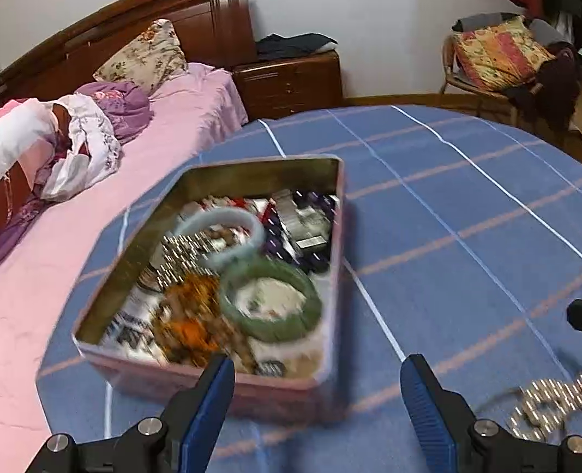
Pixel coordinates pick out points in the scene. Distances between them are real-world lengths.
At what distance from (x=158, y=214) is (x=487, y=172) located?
316mm

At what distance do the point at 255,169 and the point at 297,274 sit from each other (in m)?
0.116

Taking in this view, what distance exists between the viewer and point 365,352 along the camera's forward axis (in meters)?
0.184

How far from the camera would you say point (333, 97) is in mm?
1615

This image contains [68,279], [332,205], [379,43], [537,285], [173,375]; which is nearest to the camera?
[173,375]

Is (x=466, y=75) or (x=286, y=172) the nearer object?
(x=286, y=172)

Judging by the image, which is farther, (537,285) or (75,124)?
(75,124)

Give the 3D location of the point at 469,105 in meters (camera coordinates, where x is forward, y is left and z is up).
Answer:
(1.629, -0.994, 0.780)

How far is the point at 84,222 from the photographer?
65.2 centimetres

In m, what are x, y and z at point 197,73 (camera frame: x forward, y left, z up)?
(1.462, 0.463, 0.802)

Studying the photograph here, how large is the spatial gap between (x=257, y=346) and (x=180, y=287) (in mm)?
69

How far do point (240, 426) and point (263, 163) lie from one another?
20.8 centimetres

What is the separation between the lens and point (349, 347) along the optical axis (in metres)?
0.188

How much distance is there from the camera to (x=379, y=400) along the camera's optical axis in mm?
159

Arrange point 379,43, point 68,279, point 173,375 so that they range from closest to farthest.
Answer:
point 173,375
point 68,279
point 379,43

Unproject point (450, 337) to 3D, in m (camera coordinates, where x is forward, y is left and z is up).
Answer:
(0.179, -0.095, -0.059)

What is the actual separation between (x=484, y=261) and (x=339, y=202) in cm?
11.7

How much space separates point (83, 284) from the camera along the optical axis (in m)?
0.258

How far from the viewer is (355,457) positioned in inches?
5.31

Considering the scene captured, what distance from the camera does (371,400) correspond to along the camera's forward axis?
15.9 cm

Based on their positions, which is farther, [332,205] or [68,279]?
[68,279]

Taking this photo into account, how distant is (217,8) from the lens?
4.684ft

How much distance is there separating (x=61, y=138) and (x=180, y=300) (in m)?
0.970
